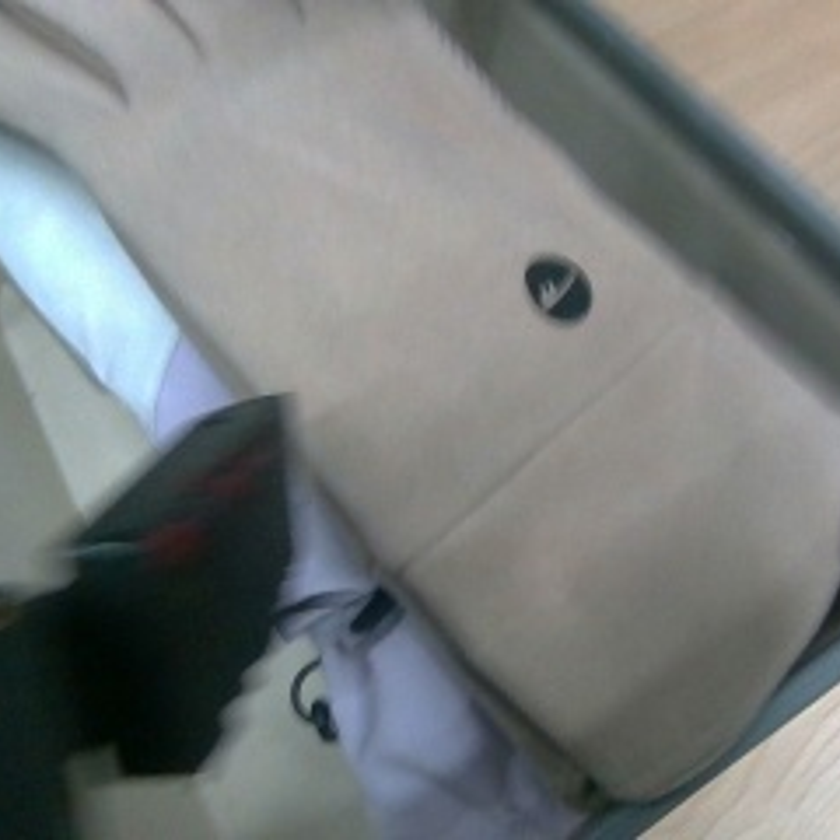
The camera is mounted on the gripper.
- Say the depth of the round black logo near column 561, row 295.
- Approx. 15 cm.
